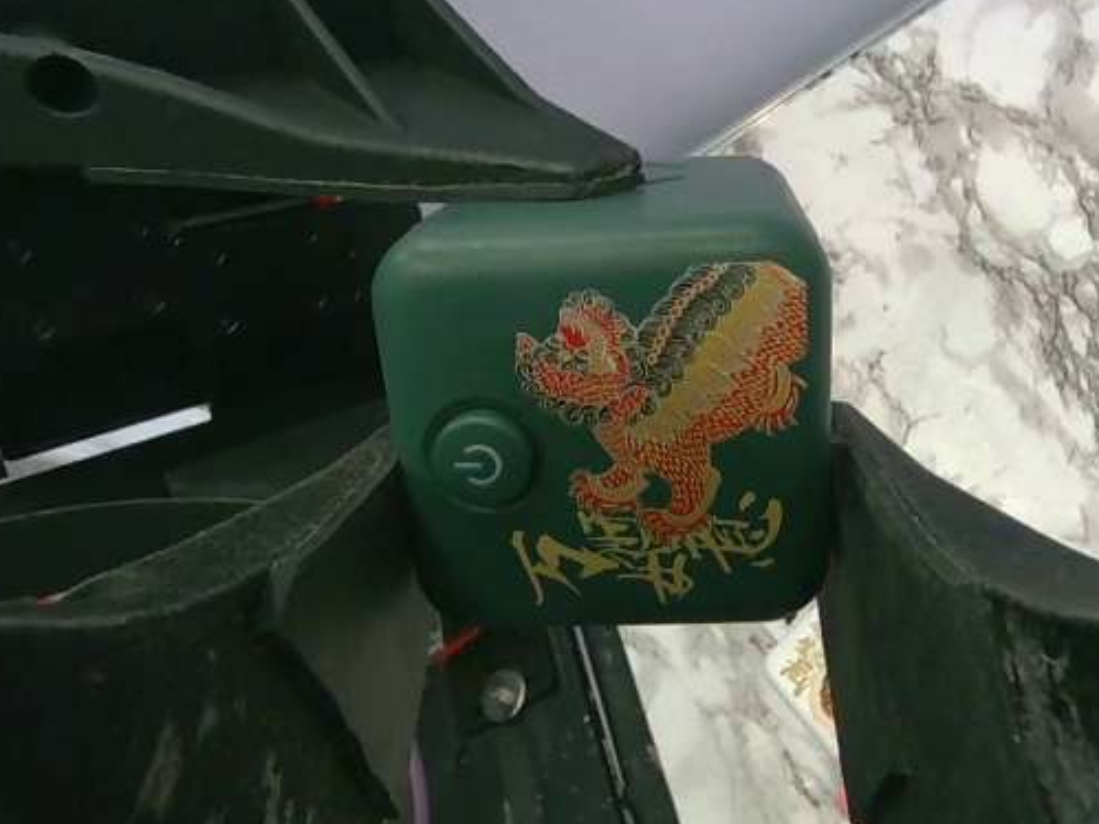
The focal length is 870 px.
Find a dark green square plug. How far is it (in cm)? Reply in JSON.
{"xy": [606, 366], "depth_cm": 10.4}
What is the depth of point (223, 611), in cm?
6.6
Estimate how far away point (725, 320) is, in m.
0.103
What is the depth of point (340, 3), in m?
0.157
